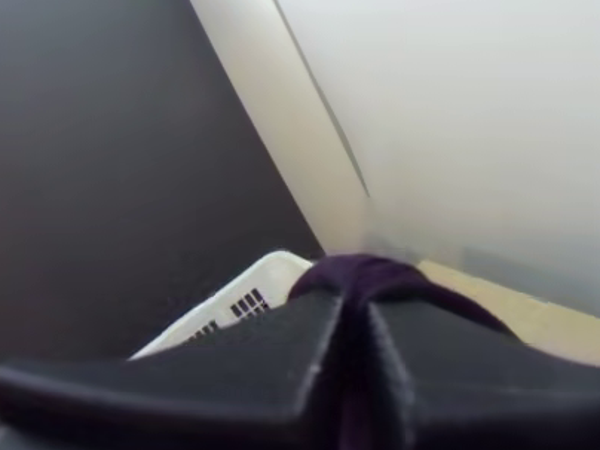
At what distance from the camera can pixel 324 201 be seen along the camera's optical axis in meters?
1.573

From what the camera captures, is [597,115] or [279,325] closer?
[279,325]

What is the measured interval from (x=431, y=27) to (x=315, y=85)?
47.3cm

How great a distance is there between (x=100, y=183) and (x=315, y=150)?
699 millimetres

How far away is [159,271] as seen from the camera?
1680mm

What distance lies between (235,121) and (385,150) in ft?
2.479

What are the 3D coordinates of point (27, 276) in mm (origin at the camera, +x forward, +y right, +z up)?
(1486, -886, -190)

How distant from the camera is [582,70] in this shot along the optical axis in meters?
0.541

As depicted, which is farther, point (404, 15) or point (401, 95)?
point (401, 95)

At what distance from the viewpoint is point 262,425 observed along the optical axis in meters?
0.040

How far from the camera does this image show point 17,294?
1.482 meters

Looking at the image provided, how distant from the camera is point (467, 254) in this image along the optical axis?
3.426 feet

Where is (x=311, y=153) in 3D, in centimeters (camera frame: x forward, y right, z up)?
(143.6, 3.1, 20.1)

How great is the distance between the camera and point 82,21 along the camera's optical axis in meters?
1.397

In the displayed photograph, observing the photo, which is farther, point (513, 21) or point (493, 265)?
point (493, 265)

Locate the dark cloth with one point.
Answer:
[375, 274]

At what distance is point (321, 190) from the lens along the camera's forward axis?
1.545 m

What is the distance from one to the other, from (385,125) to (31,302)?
49.64 inches
